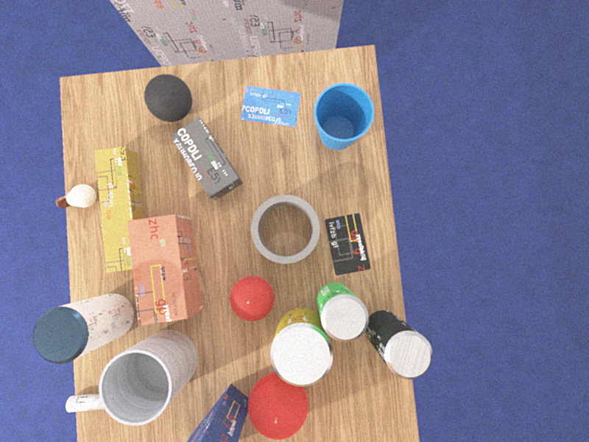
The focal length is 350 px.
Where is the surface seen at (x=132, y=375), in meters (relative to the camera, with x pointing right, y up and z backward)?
(-0.227, -0.217, -0.498)

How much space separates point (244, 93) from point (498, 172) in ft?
4.097

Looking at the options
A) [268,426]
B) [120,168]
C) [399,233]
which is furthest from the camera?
[399,233]

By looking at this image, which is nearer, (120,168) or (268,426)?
(268,426)

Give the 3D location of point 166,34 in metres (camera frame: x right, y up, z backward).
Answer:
(-0.331, 0.478, -0.911)

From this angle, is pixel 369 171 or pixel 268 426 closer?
pixel 268 426

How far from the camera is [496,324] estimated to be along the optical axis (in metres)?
1.382

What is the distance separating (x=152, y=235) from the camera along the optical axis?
0.470 meters

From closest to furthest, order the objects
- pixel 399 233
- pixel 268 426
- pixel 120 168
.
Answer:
pixel 268 426
pixel 120 168
pixel 399 233

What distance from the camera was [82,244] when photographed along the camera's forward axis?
1.777 ft

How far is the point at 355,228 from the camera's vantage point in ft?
1.746

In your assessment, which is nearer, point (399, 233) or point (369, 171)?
point (369, 171)

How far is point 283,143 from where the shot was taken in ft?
1.787

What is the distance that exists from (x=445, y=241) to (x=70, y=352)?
132.1 cm

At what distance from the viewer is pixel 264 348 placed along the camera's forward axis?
0.524m

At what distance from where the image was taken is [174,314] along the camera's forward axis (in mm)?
462

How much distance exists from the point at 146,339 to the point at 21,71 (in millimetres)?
1609

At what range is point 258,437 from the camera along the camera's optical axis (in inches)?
20.32

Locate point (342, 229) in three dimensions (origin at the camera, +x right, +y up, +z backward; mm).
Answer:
(73, -13, -533)

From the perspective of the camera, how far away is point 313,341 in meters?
0.416

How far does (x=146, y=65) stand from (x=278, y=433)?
1.515m

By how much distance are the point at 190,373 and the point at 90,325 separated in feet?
0.499

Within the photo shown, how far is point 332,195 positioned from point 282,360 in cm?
24.7
